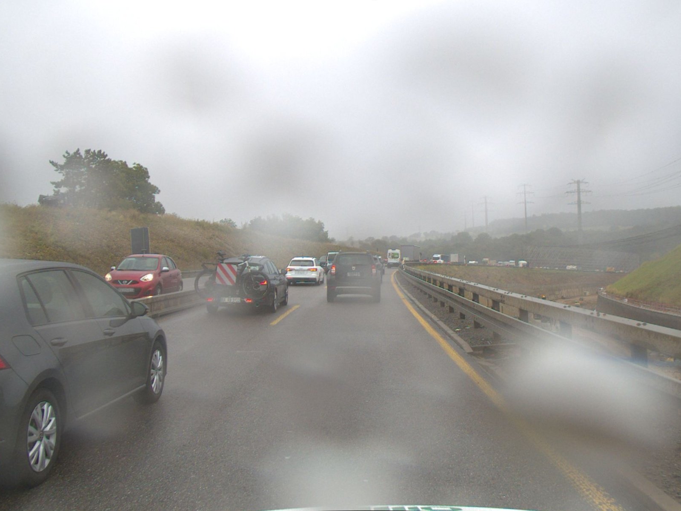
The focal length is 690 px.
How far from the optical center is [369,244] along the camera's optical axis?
72.4 ft

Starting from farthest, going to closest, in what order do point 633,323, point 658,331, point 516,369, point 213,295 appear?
point 213,295 > point 516,369 > point 633,323 > point 658,331

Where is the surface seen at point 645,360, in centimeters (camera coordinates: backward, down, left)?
(-560, 83, -253)

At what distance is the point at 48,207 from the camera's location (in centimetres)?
6337

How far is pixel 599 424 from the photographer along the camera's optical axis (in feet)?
19.0

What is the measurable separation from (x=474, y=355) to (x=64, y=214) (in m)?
56.0

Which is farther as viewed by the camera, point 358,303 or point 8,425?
point 358,303

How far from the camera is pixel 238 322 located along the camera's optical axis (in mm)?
16646

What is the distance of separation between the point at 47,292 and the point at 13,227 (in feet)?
152

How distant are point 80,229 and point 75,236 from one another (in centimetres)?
320

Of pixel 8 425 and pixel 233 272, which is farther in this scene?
pixel 233 272

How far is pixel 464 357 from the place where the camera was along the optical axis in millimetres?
10258

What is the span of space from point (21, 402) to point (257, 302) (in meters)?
12.5

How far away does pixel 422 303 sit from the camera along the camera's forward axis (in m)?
20.9

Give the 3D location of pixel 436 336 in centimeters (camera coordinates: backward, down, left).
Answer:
(-1320, 149, -184)

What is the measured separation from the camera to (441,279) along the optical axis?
19302 millimetres

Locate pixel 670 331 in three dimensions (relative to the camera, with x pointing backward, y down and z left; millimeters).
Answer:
(-4972, 537, -2440)

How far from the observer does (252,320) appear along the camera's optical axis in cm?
1665

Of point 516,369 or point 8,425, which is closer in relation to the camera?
point 8,425

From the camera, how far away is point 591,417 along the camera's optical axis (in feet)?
19.9

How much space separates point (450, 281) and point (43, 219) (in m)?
45.7

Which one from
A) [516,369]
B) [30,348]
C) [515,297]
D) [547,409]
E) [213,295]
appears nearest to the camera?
[30,348]

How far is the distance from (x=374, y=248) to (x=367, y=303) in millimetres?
1701
